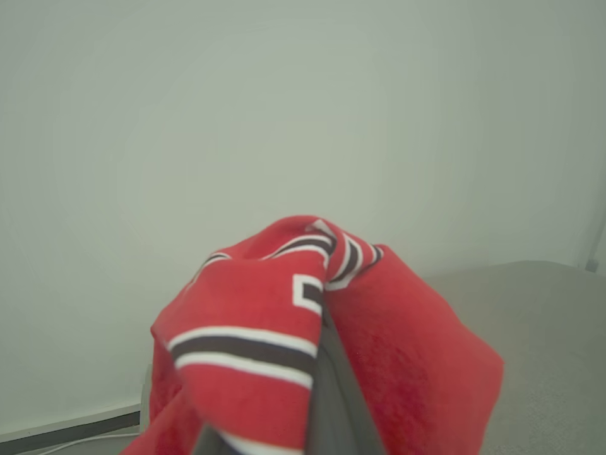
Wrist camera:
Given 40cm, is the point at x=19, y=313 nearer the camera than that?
no
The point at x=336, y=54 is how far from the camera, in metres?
Roughly 0.665m.
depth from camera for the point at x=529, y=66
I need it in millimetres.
About 881mm from the camera.
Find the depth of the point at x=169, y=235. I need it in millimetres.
Its depth is about 639mm.
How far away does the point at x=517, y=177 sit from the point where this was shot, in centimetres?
About 101.1cm from the camera.
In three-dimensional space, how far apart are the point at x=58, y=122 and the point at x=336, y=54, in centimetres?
They're about 53.5cm apart.
